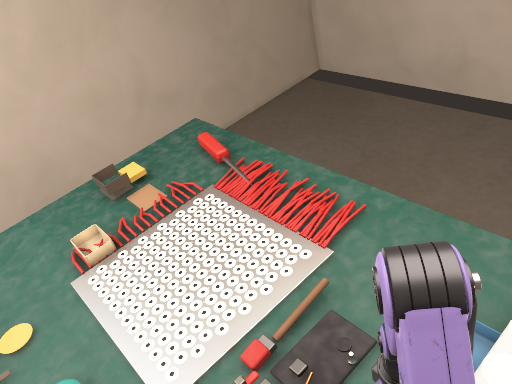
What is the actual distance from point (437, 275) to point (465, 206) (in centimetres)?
218.4

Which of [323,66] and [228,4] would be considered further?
[323,66]

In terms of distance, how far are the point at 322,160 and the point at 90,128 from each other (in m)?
1.565

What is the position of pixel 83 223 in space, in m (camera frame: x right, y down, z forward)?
(-0.661, 0.121, 1.632)

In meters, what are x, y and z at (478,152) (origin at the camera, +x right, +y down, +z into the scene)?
(1.354, -0.240, 2.593)

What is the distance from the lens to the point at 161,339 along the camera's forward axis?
1116 millimetres

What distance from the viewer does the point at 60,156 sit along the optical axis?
108.50 inches

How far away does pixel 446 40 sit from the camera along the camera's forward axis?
118.52 inches

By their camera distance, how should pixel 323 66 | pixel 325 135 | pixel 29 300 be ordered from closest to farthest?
1. pixel 29 300
2. pixel 325 135
3. pixel 323 66

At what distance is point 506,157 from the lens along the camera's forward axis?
2500 mm

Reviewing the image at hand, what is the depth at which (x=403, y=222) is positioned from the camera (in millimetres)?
1260

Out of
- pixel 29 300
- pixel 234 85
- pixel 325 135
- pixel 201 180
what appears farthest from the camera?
pixel 234 85

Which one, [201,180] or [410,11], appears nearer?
[201,180]

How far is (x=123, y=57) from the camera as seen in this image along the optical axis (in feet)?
9.218

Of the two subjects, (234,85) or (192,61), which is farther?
(234,85)

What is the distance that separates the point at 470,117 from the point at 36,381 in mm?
2888

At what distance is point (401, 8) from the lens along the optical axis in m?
3.129

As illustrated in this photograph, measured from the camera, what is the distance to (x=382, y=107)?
10.722ft

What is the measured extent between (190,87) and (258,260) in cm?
225.6

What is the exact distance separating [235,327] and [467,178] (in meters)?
1.890

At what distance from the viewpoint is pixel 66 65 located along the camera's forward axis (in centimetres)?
259.6

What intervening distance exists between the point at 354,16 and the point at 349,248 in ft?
9.195

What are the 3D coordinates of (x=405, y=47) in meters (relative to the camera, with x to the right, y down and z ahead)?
(1.152, -1.113, 3.282)
